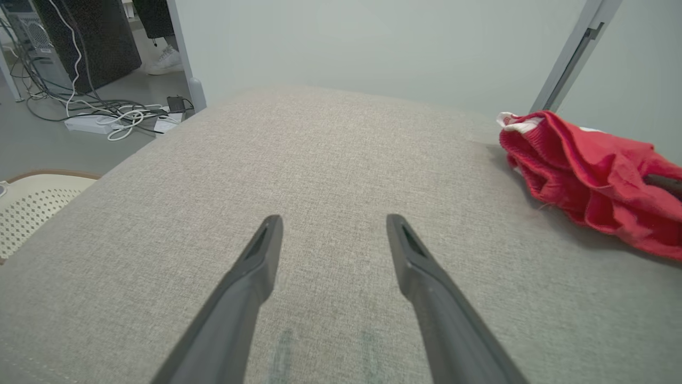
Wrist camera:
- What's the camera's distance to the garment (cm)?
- 18.0 cm
